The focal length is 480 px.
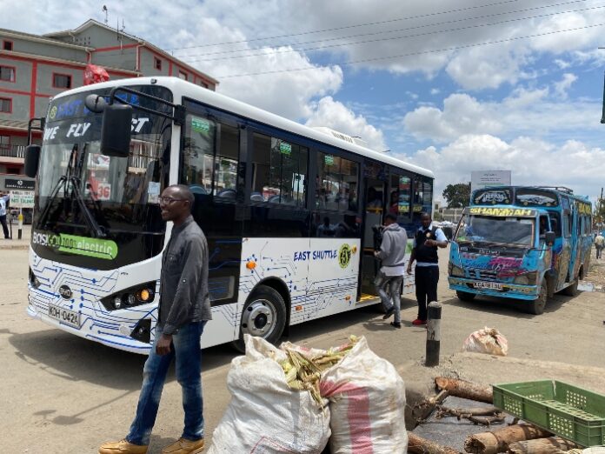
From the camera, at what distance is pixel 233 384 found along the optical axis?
3.27 meters

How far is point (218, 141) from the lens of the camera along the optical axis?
18.1 feet

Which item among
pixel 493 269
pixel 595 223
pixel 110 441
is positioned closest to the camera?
pixel 110 441

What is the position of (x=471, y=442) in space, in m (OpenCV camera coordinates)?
(1.17, 1.49, 3.35)

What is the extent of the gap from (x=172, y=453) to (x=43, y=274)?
3.07 meters

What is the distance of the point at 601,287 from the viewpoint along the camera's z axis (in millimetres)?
17594

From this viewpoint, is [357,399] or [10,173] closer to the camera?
[357,399]

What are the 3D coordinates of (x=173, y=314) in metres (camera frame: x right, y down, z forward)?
(-0.89, 0.60, 3.35)

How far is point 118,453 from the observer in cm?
344

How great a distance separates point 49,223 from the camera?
550 centimetres

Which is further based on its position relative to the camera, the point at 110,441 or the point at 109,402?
the point at 109,402

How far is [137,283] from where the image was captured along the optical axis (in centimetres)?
479

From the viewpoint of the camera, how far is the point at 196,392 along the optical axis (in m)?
3.60

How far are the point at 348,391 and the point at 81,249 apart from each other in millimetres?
3402

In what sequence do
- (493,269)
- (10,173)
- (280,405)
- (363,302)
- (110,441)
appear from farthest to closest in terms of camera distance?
(10,173) > (493,269) > (363,302) > (110,441) > (280,405)

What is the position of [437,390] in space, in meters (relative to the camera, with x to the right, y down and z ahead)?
(1.30, 1.57, 4.67)

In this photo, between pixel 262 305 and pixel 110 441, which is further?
pixel 262 305

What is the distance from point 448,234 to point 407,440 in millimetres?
7133

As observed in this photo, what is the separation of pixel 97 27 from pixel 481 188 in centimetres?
4939

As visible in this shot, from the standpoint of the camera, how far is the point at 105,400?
462cm

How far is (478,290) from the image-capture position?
11.3 metres

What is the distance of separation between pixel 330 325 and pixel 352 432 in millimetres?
5423

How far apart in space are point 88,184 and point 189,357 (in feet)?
8.61
